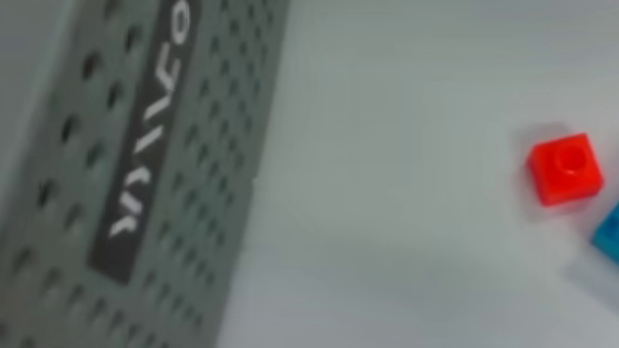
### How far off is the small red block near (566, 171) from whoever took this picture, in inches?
It's 9.8 inches away.

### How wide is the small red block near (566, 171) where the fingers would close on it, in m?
Close to 0.017 meters.

